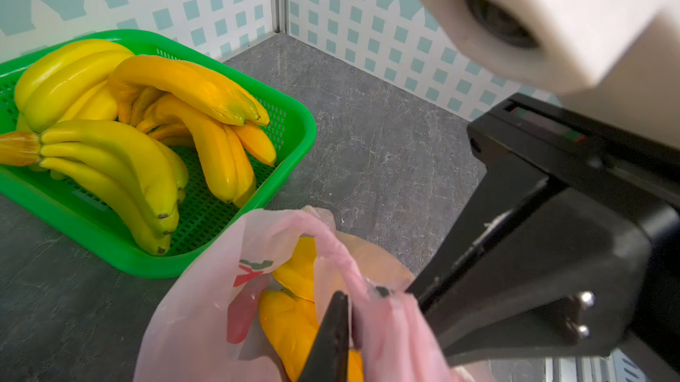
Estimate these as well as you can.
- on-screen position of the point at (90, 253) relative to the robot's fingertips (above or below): Above
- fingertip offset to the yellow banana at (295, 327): Left 59 millimeters / down 148 millimeters / forward 99 millimeters
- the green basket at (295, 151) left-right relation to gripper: Left
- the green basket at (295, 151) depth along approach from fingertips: 248 millimeters
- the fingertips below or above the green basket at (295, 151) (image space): Below
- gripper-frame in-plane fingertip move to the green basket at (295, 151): Left 79 millimeters / down 47 millimeters
